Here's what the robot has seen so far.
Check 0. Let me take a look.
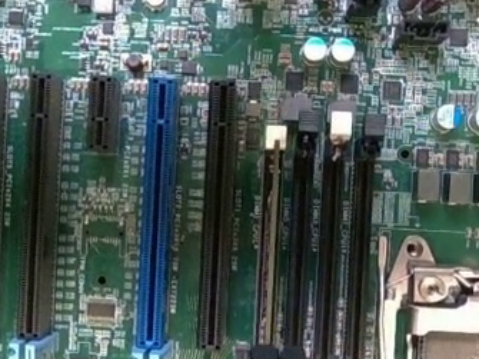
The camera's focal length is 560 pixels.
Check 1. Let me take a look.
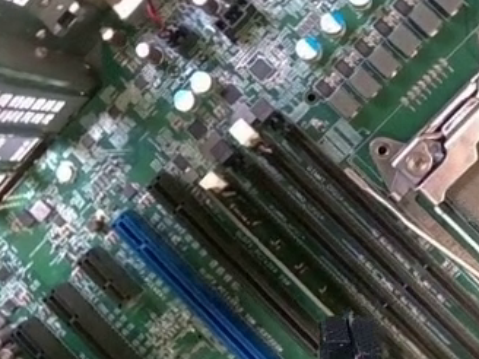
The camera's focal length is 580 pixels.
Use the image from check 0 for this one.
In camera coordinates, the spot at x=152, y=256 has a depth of 19 cm.
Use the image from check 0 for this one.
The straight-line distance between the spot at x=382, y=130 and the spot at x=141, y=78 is 8 cm.
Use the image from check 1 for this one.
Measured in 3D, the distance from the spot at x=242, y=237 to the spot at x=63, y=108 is 8 cm.
